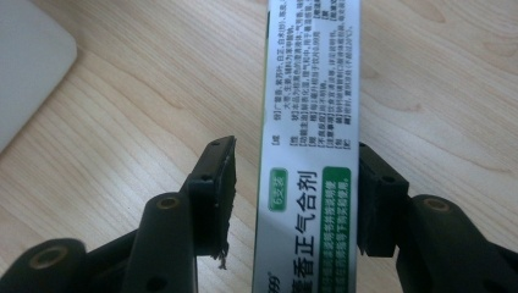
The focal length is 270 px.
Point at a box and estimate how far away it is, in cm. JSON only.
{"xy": [304, 263], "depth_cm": 7.0}
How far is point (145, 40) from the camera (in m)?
0.176
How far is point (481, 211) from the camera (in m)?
0.160
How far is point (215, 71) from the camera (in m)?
0.172
